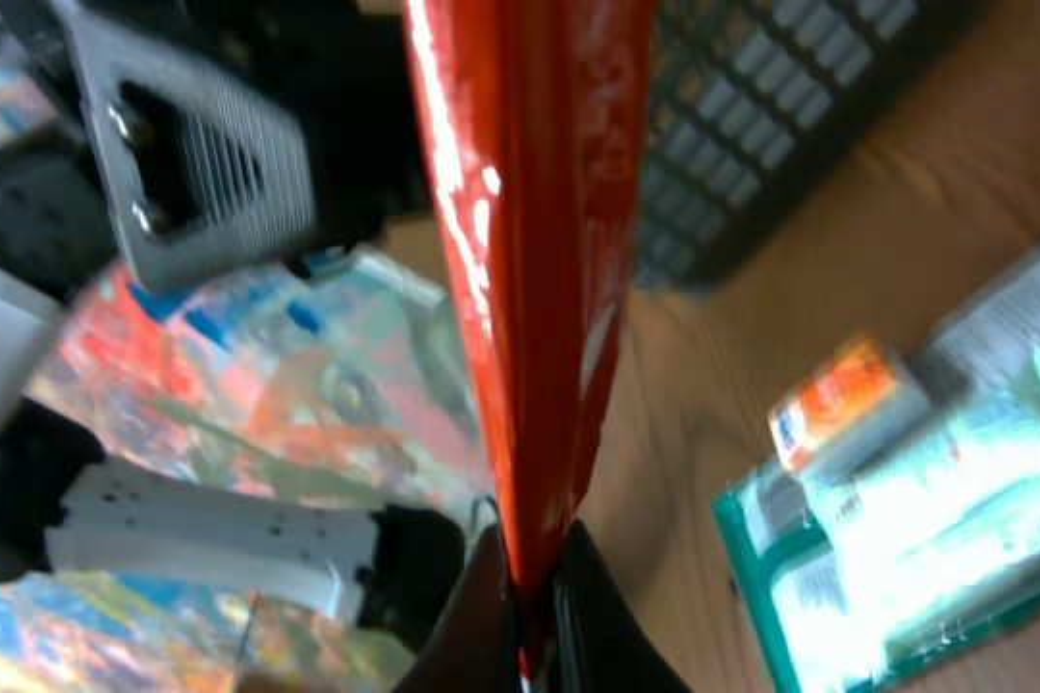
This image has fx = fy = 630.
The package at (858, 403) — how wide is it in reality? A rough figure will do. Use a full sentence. From the image, the width of the package at (858, 403) is estimated at 0.05 m.
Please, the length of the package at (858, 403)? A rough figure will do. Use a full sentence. The true length of the package at (858, 403), not its pixel size, is 0.08 m.
